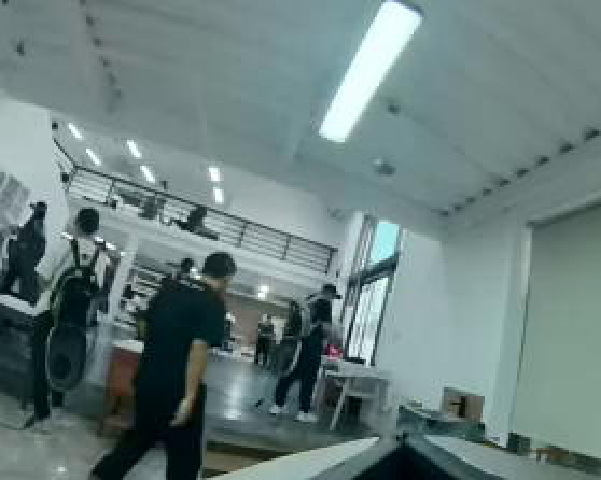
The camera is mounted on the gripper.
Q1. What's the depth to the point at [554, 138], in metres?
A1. 1.852 m

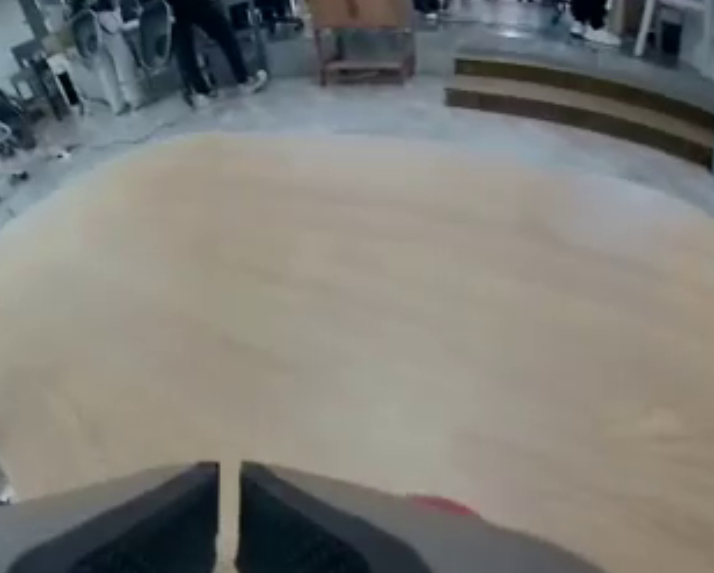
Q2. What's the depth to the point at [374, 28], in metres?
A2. 1.911 m

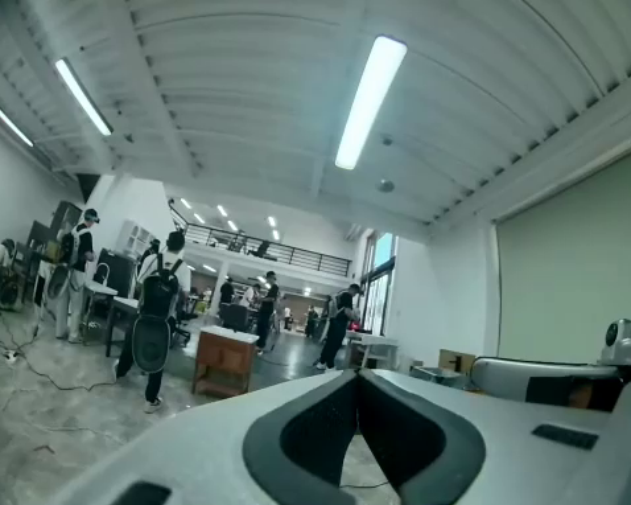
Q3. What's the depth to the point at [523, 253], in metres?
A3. 1.366 m

